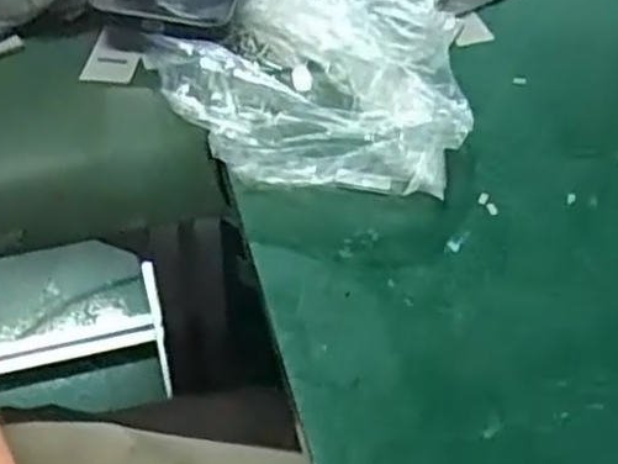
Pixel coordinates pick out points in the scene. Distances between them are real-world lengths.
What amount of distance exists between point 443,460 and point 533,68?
0.231m

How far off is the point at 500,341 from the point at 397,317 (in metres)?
0.040

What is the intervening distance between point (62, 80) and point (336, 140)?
0.146 metres

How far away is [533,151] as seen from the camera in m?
0.405

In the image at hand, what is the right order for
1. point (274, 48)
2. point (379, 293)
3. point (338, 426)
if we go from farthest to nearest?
point (274, 48), point (379, 293), point (338, 426)

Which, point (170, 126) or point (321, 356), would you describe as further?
point (170, 126)

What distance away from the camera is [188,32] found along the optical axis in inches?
16.13

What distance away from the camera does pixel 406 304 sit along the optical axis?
34.9 centimetres

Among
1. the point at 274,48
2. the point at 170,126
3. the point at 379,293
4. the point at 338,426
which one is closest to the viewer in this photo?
the point at 338,426

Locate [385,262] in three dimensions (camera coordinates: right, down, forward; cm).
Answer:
(3.2, 1.2, 36.2)

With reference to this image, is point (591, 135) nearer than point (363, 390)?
No

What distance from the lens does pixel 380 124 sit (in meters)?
0.371

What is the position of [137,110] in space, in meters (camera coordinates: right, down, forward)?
(-0.081, -0.058, 0.399)

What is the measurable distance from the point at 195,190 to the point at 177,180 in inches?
0.42

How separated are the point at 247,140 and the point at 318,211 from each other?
0.045 m

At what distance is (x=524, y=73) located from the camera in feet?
1.461

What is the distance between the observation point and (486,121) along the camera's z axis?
0.413m

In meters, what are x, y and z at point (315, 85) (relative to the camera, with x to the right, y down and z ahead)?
(0.003, -0.074, 0.427)

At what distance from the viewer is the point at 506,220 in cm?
38.3

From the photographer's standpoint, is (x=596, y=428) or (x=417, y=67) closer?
(x=596, y=428)

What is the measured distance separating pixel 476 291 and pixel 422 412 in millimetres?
62

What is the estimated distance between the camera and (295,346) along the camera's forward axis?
331mm

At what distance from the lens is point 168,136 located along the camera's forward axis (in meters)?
0.393
